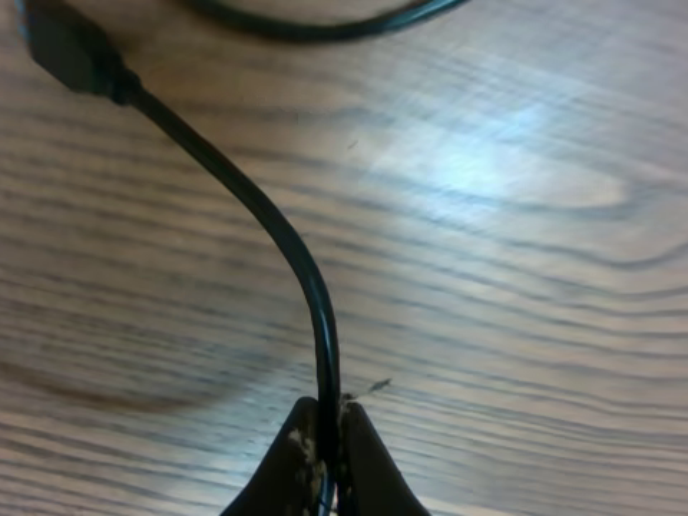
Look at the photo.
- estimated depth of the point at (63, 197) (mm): 135
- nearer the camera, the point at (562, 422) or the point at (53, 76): point at (53, 76)
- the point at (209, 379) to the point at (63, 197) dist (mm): 71
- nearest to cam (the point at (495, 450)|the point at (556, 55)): point at (556, 55)
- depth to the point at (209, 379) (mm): 152
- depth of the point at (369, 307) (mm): 147
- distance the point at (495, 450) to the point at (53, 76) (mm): 181
